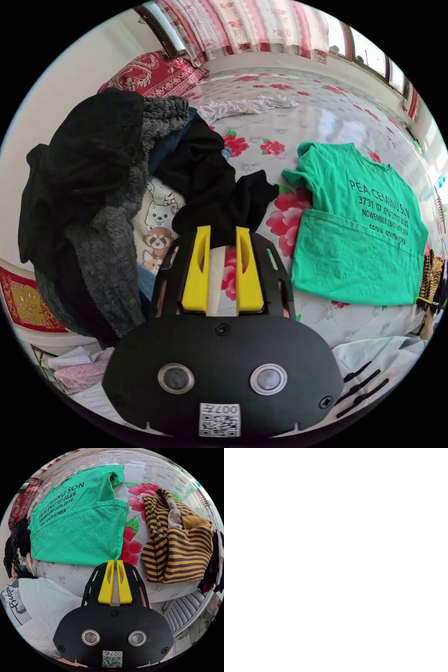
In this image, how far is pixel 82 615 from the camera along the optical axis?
41mm

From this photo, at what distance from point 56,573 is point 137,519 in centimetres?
37.3

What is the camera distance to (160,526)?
105 mm

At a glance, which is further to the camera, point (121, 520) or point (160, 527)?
point (121, 520)

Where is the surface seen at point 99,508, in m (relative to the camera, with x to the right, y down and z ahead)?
(-0.037, -0.153, 0.145)

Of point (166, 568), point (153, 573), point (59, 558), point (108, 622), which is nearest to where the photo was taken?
point (108, 622)

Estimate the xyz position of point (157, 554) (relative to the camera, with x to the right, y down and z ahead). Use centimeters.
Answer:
(9.6, -1.8, 12.2)

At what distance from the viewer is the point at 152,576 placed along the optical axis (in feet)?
0.444

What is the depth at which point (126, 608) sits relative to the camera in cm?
4.7

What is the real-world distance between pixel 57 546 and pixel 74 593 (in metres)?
0.201

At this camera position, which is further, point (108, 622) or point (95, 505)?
point (95, 505)

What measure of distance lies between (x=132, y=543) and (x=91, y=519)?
5.36 inches

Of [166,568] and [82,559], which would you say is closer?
[166,568]

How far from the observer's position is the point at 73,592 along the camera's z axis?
0.762 feet

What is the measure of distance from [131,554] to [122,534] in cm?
5.7

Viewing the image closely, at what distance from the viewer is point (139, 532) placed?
154 millimetres

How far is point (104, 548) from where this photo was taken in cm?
17.1

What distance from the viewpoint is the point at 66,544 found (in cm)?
18.8

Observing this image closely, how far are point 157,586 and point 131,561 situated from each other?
12.2 centimetres

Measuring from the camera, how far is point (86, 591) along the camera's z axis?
0.069 meters

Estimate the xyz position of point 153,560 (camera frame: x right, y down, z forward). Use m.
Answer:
(0.096, -0.005, 0.134)

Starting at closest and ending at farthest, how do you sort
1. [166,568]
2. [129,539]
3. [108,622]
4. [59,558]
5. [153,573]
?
[108,622]
[166,568]
[153,573]
[129,539]
[59,558]
